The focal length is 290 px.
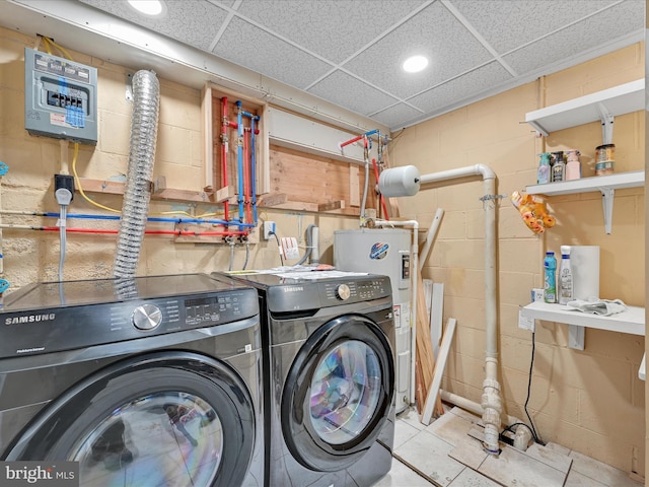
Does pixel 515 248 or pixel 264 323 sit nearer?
pixel 264 323

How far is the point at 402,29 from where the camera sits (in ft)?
5.20

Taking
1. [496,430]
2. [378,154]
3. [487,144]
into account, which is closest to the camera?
[496,430]

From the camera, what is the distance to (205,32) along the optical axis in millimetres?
1594

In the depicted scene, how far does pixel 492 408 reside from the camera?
1.92 metres

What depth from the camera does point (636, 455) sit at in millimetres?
1624

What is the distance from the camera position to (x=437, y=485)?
157 cm

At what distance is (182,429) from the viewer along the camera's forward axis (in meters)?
0.98

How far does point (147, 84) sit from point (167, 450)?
1.65m

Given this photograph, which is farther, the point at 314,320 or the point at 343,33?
the point at 343,33

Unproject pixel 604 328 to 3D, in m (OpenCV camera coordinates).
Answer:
(1.39, 0.42, 1.46)

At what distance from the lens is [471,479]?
1.61 meters

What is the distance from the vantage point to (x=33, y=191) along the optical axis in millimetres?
1422

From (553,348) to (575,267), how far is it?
566 millimetres

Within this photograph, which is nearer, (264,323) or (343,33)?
(264,323)

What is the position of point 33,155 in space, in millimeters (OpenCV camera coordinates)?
(-1405, -424, 1426)

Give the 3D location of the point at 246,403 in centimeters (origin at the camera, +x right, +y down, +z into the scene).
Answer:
(-28, 58, 107)

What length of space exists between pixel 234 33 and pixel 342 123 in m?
1.14

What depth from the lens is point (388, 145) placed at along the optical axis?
299 centimetres

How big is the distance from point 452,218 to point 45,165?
264 cm

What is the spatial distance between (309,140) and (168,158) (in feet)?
3.51

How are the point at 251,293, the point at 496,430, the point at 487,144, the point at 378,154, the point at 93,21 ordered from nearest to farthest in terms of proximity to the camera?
the point at 251,293
the point at 93,21
the point at 496,430
the point at 487,144
the point at 378,154

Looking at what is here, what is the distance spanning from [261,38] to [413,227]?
68.2 inches
